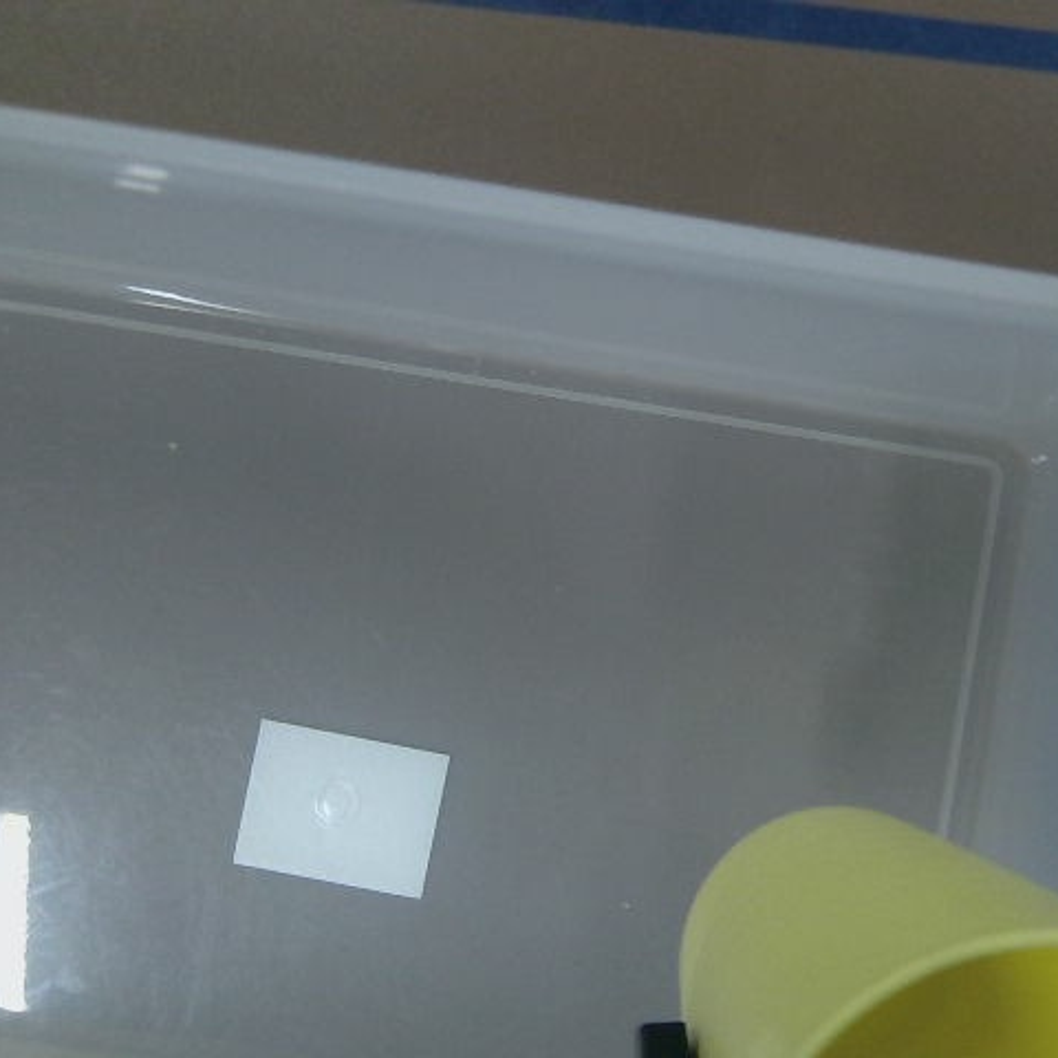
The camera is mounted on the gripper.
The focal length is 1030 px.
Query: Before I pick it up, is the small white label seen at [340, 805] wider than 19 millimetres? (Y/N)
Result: Y
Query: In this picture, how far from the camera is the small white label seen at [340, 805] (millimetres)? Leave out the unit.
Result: 243
